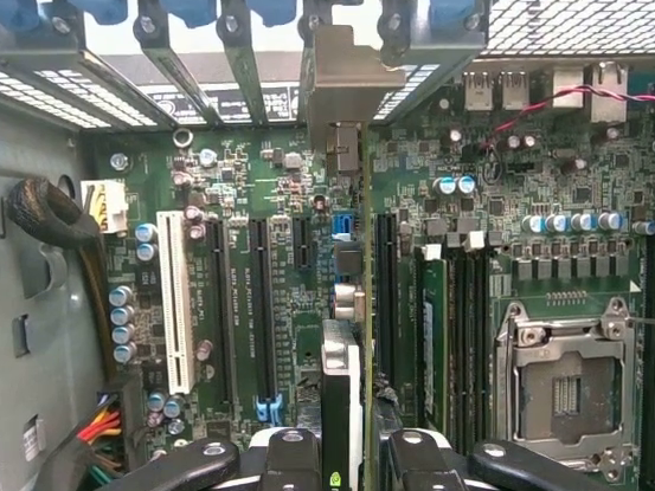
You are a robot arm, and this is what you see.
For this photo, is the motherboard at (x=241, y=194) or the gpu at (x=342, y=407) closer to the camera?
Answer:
gpu
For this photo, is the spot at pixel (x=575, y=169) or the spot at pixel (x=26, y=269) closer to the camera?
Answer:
spot at pixel (x=26, y=269)
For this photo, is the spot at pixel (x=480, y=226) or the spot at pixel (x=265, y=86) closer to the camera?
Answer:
spot at pixel (x=265, y=86)
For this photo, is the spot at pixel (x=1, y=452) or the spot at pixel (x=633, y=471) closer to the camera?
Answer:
spot at pixel (x=1, y=452)
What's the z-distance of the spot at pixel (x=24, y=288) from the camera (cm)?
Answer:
16.7
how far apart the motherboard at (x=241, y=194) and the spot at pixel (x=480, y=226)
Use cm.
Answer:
11.9
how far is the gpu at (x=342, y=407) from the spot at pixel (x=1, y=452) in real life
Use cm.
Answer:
11.4
